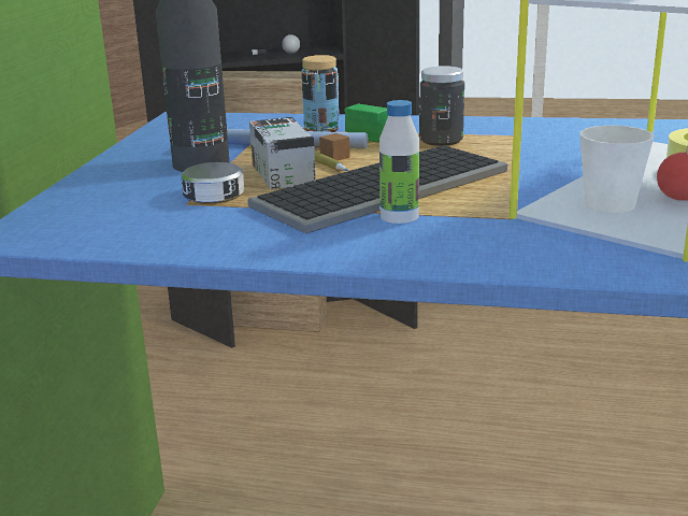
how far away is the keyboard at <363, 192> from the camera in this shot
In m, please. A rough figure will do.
1.1 m from the camera.
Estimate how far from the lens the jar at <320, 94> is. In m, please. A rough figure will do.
Roughly 1.4 m from the viewpoint.
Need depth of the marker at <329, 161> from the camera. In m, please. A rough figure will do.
Estimated at 1.3 m.
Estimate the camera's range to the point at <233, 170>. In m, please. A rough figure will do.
About 1.2 m.
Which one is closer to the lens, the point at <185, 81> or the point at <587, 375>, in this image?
The point at <185, 81>, it seems.
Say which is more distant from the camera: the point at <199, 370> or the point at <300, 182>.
Probably the point at <199, 370>.
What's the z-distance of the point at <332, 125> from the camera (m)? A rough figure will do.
Maybe 1.5 m.
